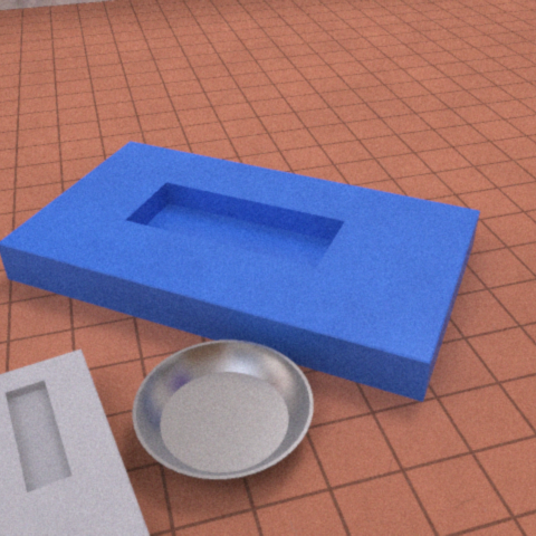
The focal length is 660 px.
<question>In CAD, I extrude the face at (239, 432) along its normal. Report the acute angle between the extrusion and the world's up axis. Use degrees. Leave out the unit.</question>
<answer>0</answer>
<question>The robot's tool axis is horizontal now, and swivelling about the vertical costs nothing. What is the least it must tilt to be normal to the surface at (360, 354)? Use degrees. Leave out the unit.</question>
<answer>0</answer>
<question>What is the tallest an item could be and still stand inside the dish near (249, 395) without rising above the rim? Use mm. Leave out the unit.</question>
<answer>8</answer>
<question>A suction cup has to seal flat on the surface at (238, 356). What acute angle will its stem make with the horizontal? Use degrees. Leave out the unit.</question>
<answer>42</answer>
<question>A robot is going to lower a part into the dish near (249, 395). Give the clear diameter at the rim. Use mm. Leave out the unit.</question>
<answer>55</answer>
